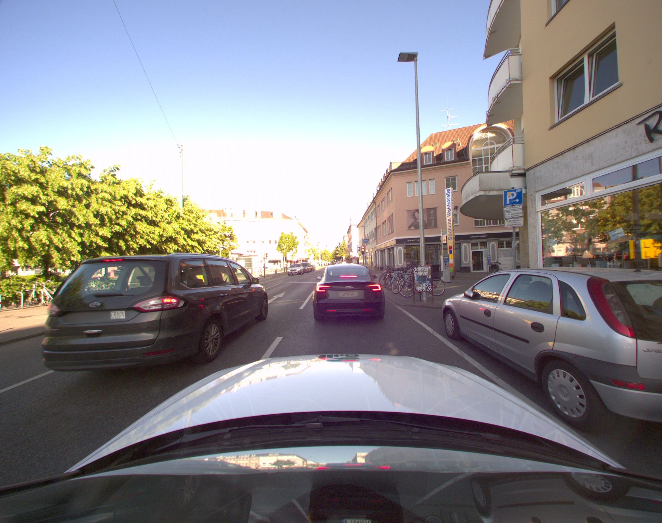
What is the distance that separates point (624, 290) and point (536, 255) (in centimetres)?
739

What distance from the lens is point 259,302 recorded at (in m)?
6.39

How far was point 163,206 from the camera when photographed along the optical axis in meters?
16.3

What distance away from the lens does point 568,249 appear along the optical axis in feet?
24.8

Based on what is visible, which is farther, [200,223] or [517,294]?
[200,223]

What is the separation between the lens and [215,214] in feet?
249

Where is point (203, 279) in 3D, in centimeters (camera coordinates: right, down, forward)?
(-212, 31, 399)

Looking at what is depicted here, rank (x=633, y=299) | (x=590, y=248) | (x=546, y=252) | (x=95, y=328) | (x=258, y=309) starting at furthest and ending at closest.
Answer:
(x=546, y=252)
(x=590, y=248)
(x=258, y=309)
(x=95, y=328)
(x=633, y=299)

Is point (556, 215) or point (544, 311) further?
point (556, 215)

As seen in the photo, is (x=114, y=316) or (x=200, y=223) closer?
(x=114, y=316)

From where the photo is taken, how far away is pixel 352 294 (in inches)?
231

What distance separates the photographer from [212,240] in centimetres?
2183

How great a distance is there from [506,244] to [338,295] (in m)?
24.3

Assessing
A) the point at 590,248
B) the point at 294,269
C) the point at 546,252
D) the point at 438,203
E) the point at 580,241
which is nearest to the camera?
the point at 590,248

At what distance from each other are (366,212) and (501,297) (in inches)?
1845

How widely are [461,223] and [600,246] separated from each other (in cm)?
1959

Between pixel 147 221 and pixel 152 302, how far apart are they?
1634 centimetres

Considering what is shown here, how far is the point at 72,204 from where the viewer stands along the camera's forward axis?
11391mm

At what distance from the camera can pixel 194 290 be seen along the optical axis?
12.2ft

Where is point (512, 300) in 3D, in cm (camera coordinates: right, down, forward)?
(230, 52, 322)

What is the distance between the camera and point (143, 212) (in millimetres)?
14544

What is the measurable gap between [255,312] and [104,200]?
507 inches

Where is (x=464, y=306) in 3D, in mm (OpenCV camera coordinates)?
(2145, 765, 4125)
